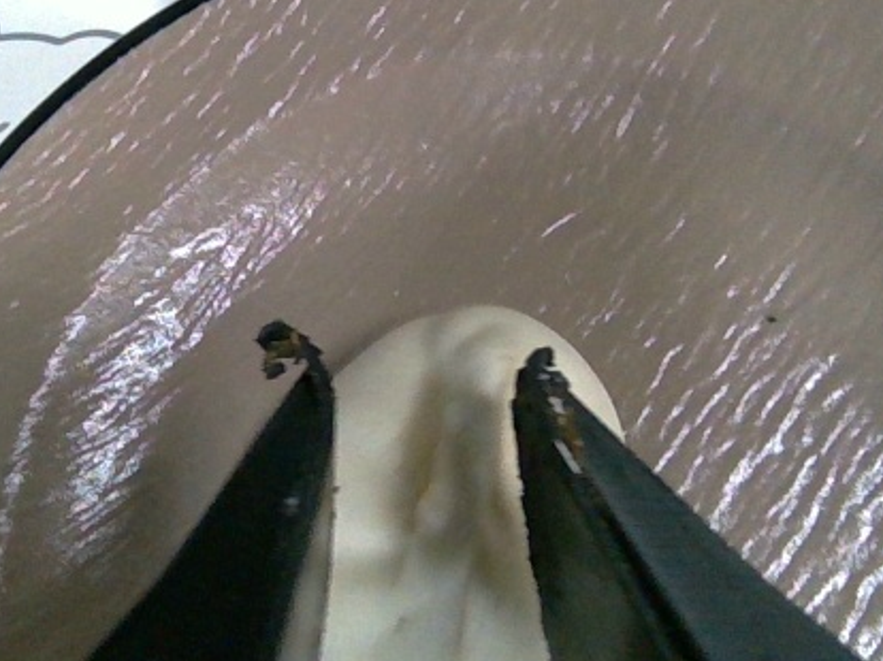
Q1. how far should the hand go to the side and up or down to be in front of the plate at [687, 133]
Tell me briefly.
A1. 5.3 cm right and 0.7 cm up.

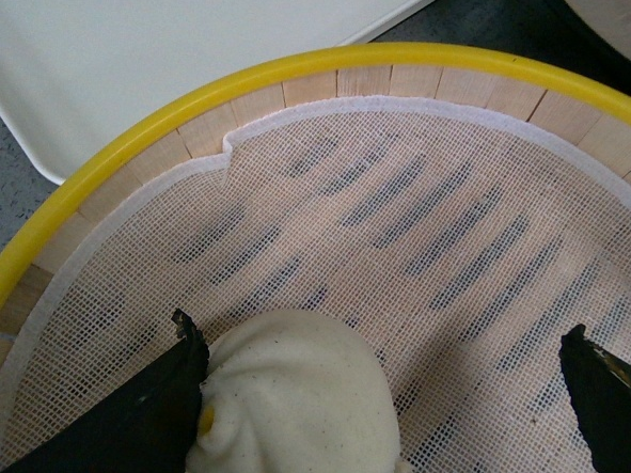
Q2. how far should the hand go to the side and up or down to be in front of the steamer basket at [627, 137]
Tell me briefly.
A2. 7.5 cm right and 3.8 cm up.

